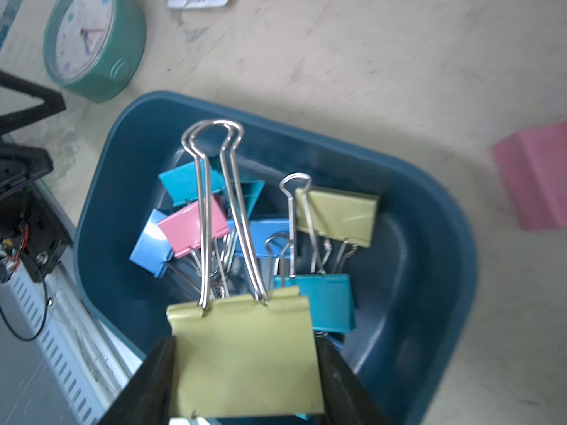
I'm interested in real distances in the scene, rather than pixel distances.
A straight line from the point at (405, 314) to the point at (506, 147) would be 10.9 cm long.
The distance from the camera to the point at (405, 314) is 17.6 cm.
Between the point at (177, 360) and the point at (506, 147), the one more in the foreground is the point at (177, 360).
Along the camera's viewing axis, the point at (164, 345) is 8.3 cm out.
Relative to the camera, the point at (58, 412) sits at a depth of 25.4 cm.
Looking through the camera, the point at (373, 405) is about 7.0 cm away.
